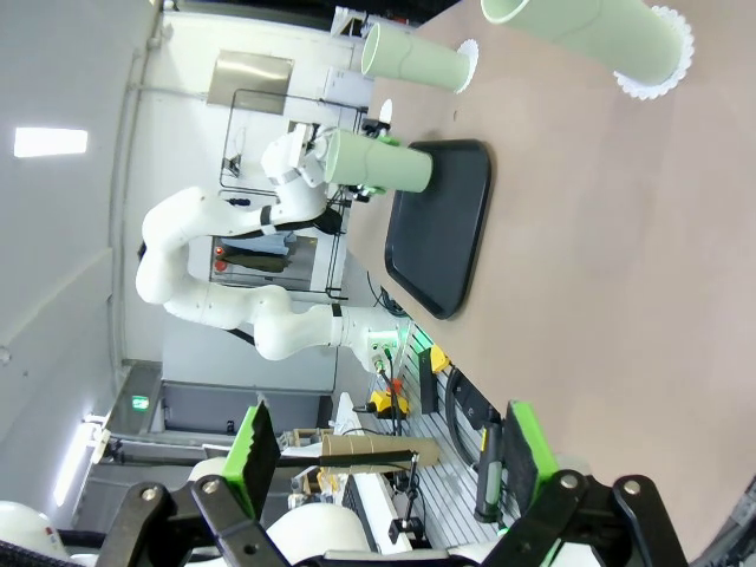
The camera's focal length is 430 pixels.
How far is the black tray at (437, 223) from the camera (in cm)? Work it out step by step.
True size ≈ 26.4 cm
Opposite edges: (420, 302), (452, 141)
Size in the image = √((452 − 420)² + (302 − 141)²) = 164 px
Distance from the camera = focal length × true size ÷ size in the image = 430 × 26.4 ÷ 164 = 69.2 cm
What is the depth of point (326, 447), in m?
0.830
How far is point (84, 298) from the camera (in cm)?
294.5
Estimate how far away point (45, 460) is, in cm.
221.0
